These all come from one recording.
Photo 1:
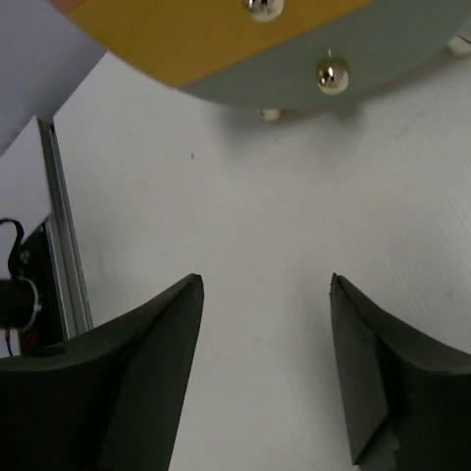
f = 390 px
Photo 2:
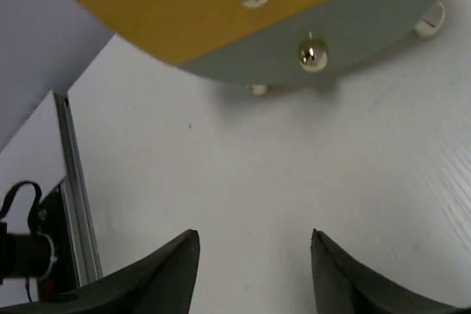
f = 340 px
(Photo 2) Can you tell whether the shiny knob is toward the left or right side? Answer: right
